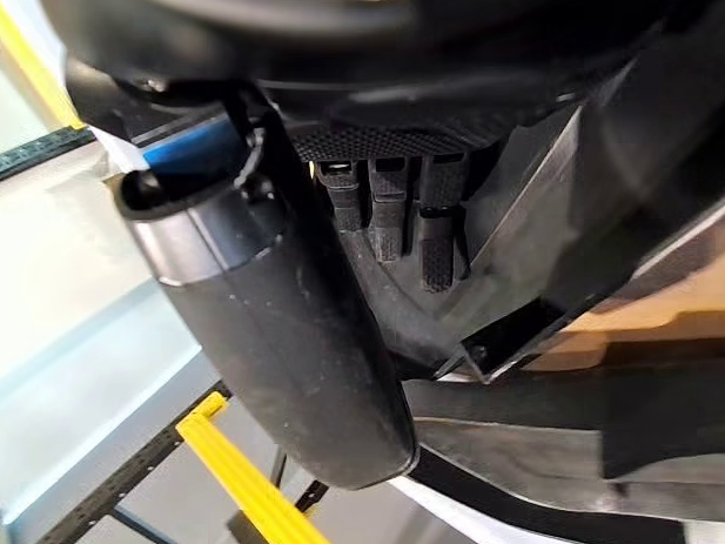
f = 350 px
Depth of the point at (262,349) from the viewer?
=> approx. 61 millimetres
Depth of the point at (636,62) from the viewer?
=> approx. 84 millimetres
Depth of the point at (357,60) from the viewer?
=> approx. 46 millimetres
